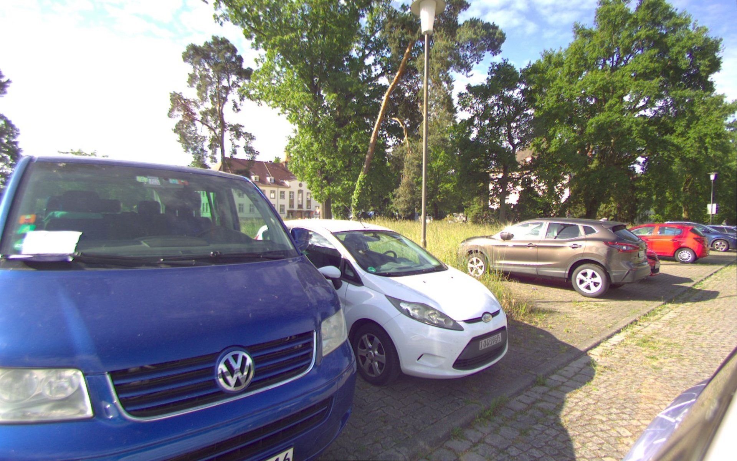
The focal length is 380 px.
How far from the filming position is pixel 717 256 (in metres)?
17.3

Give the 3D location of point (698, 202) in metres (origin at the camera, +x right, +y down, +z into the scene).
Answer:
(55.24, -3.72, 62.85)

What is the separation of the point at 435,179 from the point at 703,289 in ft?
177

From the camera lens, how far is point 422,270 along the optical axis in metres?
4.09

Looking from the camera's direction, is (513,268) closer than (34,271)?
No

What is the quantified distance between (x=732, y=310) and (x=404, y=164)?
27.3m

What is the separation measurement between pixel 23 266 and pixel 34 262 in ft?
0.37

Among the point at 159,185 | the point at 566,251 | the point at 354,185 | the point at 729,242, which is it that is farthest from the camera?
the point at 354,185

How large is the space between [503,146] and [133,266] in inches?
1413

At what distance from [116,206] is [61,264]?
316cm

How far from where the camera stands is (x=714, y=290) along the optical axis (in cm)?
877

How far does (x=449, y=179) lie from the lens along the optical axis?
61.4 metres

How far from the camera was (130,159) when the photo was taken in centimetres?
263

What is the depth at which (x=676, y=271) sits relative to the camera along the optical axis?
11597mm

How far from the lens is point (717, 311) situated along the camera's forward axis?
6531 millimetres

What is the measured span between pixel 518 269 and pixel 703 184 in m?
75.5

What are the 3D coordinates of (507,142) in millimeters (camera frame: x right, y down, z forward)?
(13555, -7608, 35984)

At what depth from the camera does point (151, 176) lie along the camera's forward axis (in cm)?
256

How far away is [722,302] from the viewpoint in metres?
7.32

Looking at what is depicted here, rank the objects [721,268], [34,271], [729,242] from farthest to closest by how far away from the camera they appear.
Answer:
1. [729,242]
2. [721,268]
3. [34,271]

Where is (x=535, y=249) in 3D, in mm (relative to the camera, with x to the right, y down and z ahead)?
(3914, 502, 8696)

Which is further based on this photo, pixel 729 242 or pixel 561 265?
pixel 729 242

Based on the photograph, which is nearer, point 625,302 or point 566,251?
point 625,302
